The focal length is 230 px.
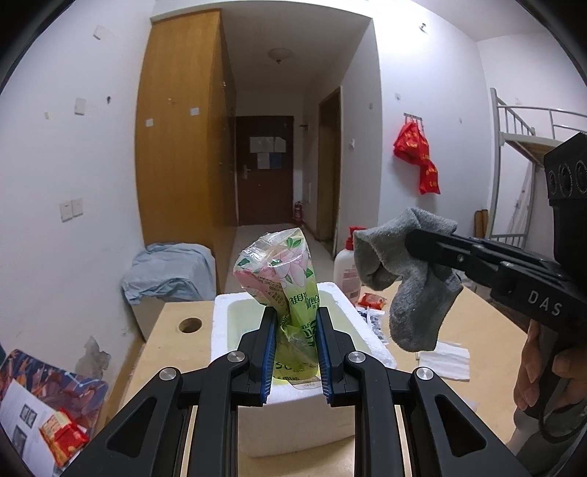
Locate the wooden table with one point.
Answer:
(484,338)

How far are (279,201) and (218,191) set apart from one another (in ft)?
7.575

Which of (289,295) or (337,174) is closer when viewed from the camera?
(289,295)

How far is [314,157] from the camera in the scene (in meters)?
3.185

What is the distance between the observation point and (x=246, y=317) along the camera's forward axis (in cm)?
30.6

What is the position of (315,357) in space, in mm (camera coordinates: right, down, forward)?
(11, 53, 110)

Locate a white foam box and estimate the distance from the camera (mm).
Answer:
(294, 415), 169 mm

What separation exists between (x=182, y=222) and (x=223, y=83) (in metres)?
1.558

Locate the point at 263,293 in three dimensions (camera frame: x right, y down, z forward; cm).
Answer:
(-1.5, 1.9, 11.1)

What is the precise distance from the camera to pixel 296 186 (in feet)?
13.404

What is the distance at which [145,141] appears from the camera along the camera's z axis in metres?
1.232

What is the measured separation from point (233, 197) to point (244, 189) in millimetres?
593

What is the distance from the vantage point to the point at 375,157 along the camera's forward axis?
160.4 centimetres

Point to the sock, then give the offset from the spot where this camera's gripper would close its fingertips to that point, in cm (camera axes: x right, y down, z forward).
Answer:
[411, 283], offset (7.3, -1.8, -0.4)

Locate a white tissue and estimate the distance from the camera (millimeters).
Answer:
(444, 360), 338 millimeters

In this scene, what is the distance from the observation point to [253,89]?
3.213m

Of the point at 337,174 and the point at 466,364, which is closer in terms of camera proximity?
the point at 466,364

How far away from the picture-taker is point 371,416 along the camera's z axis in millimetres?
51

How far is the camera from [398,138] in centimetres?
141.1

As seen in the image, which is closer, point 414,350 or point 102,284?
point 414,350

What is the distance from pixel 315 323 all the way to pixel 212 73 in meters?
1.853
